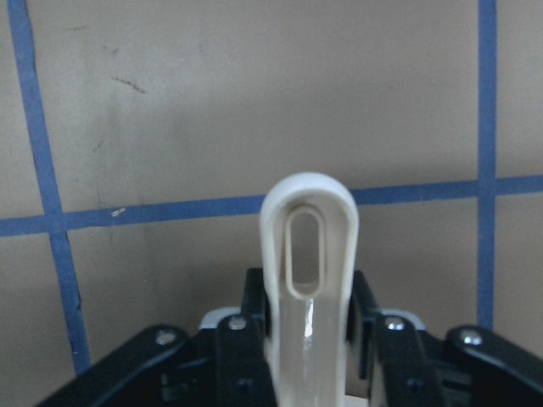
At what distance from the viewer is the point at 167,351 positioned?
0.097 meters

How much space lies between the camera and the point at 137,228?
0.211m

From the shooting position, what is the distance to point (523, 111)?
0.676 ft

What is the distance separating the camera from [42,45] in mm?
197

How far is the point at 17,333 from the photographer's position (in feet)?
0.715

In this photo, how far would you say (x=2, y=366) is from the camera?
0.723ft

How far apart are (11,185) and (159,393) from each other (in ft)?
0.542

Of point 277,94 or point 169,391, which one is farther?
point 277,94

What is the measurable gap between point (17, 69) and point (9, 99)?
1.6 centimetres

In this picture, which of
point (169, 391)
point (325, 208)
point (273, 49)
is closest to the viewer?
point (169, 391)

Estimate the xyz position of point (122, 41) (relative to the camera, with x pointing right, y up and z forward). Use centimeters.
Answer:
(-7.7, 8.1, 19.7)

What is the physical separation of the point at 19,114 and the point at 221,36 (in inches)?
4.41

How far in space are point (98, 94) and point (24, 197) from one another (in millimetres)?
68

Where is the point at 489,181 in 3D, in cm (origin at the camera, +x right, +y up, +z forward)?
(11.5, 1.1, 21.1)

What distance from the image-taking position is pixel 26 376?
0.727ft

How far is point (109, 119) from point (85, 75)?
0.95 inches

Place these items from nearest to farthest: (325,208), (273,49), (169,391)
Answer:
(169,391) → (325,208) → (273,49)

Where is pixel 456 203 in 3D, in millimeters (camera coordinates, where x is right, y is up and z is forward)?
(98, 0, 212)

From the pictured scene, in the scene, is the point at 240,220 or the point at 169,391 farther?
the point at 240,220

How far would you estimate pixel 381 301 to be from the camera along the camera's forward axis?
21.9cm

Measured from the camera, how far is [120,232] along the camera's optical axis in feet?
0.693

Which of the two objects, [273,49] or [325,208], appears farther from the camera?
[273,49]

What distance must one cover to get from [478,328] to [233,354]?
6.7 cm
